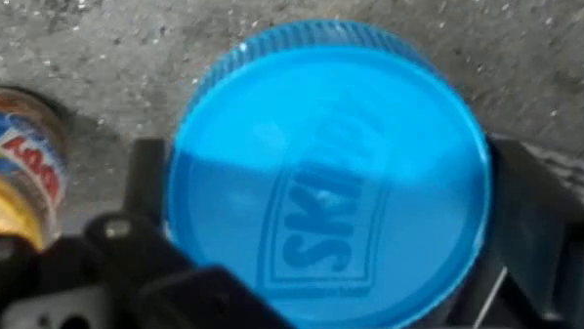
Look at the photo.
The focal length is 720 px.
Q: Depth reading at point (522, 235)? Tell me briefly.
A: Point (522, 235) sits 5.9 inches from the camera.
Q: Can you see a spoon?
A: No
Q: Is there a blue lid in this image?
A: Yes
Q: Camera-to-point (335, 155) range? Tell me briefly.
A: The depth of point (335, 155) is 6.1 inches.
